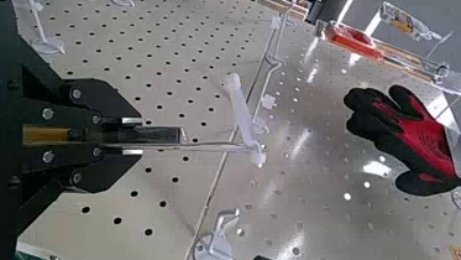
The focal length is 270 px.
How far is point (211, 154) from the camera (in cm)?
30.9
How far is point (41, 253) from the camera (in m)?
0.212
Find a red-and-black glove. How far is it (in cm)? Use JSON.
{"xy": [394, 123], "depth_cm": 28.0}
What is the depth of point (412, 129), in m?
0.288
